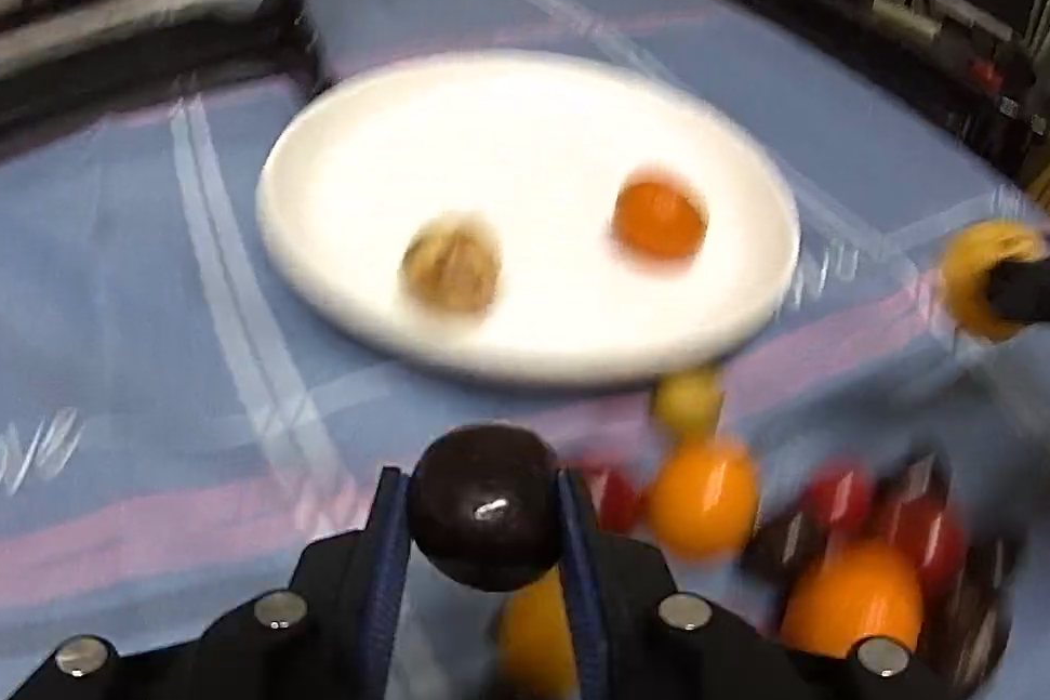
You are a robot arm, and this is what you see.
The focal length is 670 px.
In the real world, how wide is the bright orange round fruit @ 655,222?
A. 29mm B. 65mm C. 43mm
C
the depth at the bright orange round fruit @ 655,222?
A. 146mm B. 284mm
B
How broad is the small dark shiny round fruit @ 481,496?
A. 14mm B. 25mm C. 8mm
B
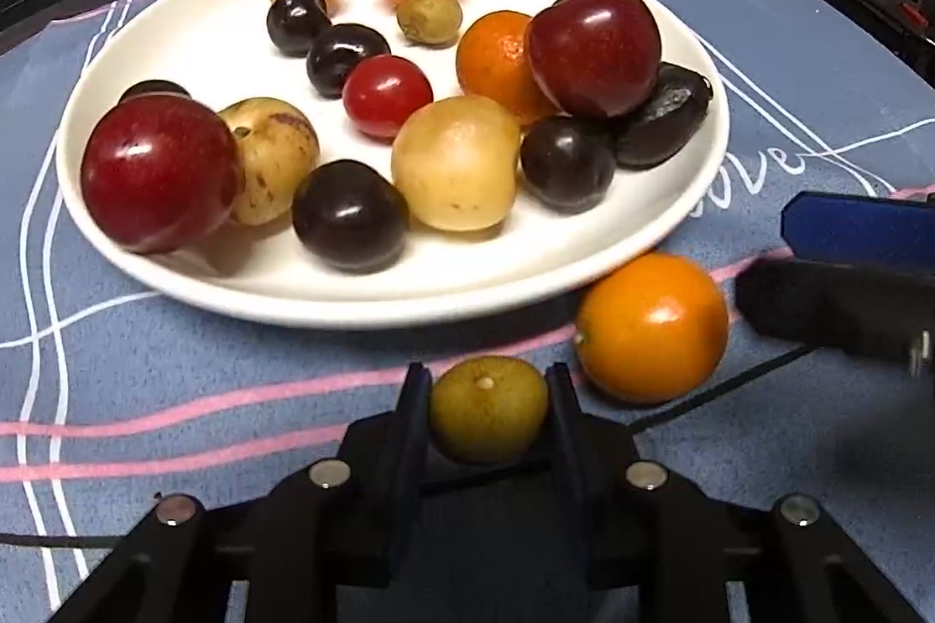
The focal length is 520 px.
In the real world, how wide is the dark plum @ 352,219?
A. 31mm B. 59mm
A
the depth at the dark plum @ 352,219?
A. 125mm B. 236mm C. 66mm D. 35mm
A
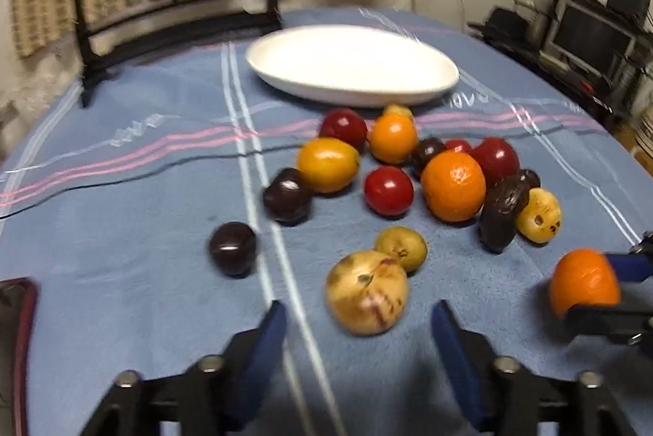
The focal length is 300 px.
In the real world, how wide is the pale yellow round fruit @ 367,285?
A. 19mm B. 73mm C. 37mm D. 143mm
C
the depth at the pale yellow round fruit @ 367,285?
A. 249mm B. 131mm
B
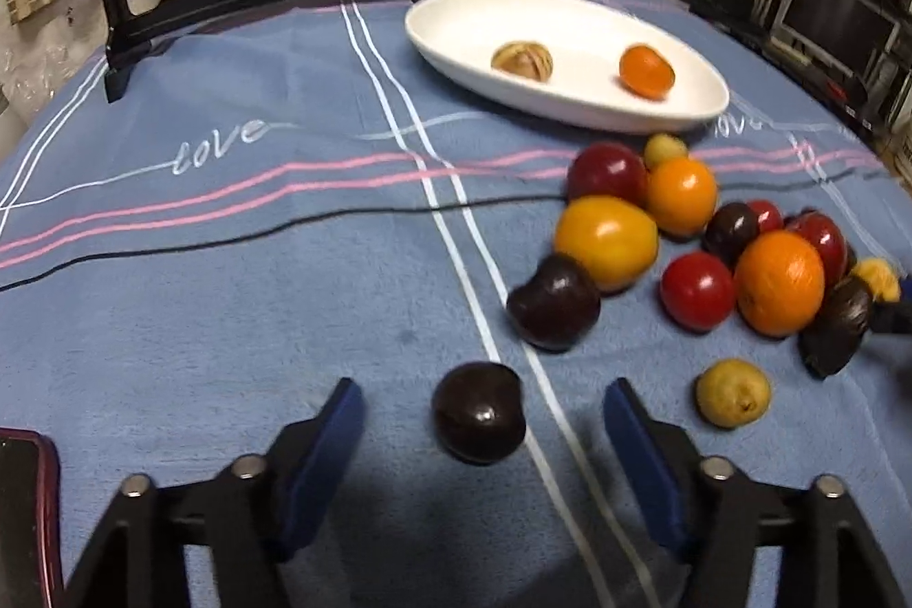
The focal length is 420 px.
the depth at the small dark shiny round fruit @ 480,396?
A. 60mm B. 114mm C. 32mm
B
